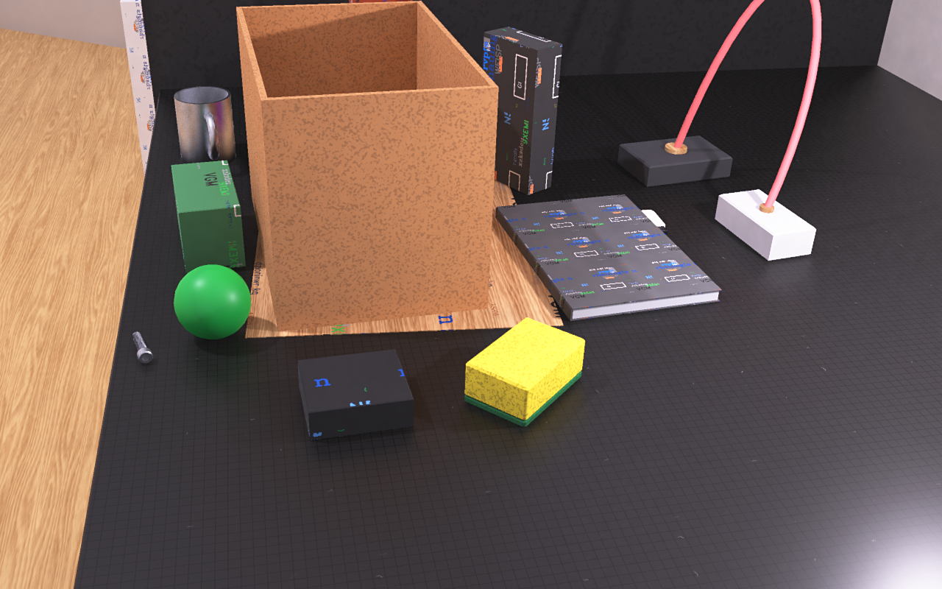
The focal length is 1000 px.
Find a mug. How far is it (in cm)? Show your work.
Pixel: (205, 124)
Endpoints: (177, 128), (233, 123)
Apparent size = √((233 − 177)² + (128 − 123)²) = 56 px
True size ≈ 6.7 cm
Depth = focal length × true size / apparent size = 1000 × 6.7 / 56 = 119.6 cm
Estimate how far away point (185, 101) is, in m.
1.25
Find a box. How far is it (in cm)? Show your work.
Pixel: (524, 105)
Endpoints: (511, 187), (523, 31)
Apparent size = √((523 − 511)² + (187 − 31)²) = 156 px
True size ≈ 18.3 cm
Depth = focal length × true size / apparent size = 1000 × 18.3 / 156 = 117.3 cm
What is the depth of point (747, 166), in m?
1.30
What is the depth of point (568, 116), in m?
1.44
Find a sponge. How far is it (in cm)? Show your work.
Pixel: (524, 371)
Endpoints: (481, 408), (565, 332)
Apparent size = √((565 − 481)² + (408 − 332)²) = 113 px
True size ≈ 10.0 cm
Depth = focal length × true size / apparent size = 1000 × 10.0 / 113 = 88.5 cm
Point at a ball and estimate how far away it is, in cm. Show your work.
Pixel: (212, 302)
Endpoints: (186, 275), (239, 328)
Apparent size = √((239 − 186)² + (328 − 275)²) = 75 px
True size ≈ 6.5 cm
Depth = focal length × true size / apparent size = 1000 × 6.5 / 75 = 86.7 cm
